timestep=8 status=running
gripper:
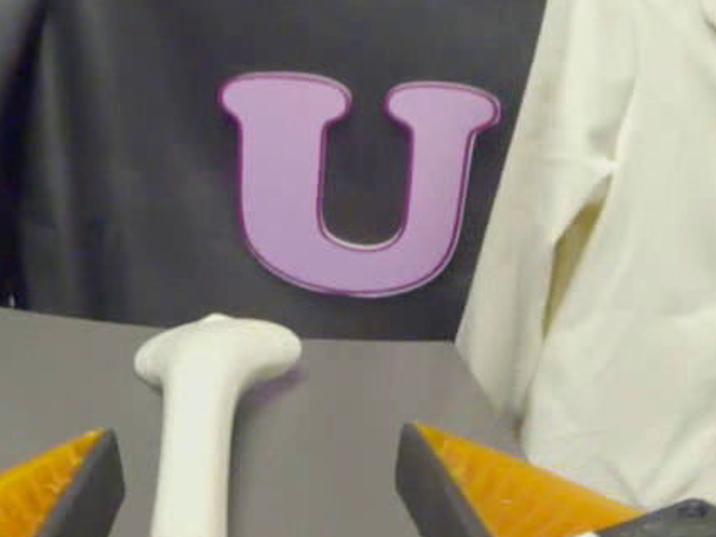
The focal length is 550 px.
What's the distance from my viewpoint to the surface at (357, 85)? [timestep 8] 614mm
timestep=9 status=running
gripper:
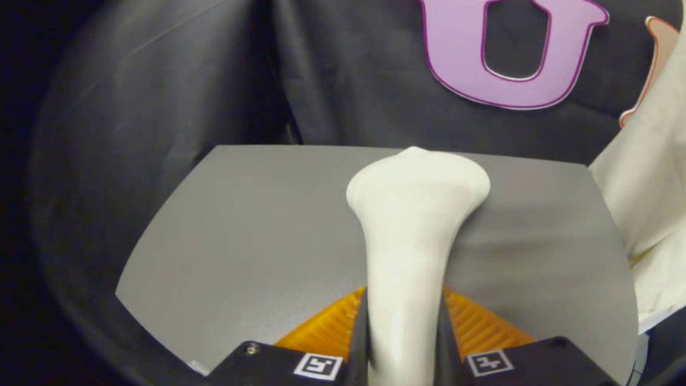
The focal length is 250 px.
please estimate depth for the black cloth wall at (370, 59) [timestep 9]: 405mm
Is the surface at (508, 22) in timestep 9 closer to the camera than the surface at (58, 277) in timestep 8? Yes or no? Yes
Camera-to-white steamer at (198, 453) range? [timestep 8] 234mm
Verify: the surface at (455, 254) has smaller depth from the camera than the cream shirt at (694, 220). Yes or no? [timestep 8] No
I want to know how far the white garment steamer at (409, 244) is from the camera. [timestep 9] 150mm
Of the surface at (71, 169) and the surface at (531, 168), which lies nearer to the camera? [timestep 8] The surface at (531, 168)
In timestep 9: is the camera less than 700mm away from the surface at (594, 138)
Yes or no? Yes
